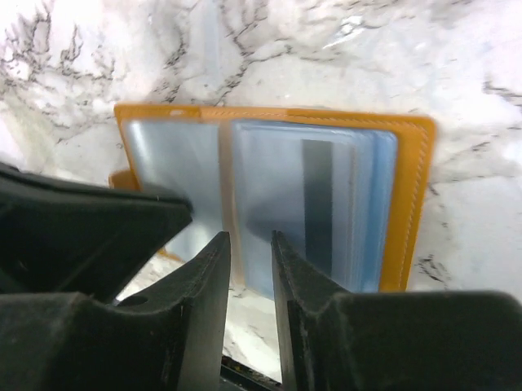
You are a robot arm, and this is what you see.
How far forward along the approach axis does the card holder at [376, 167] sit relative to the gripper's fingertips (millimetres)? Answer in JSON.
=> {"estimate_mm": 8}
I'm aiming for the card holder at [376, 167]: left or right from here? Answer in JSON.
=> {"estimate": "right"}
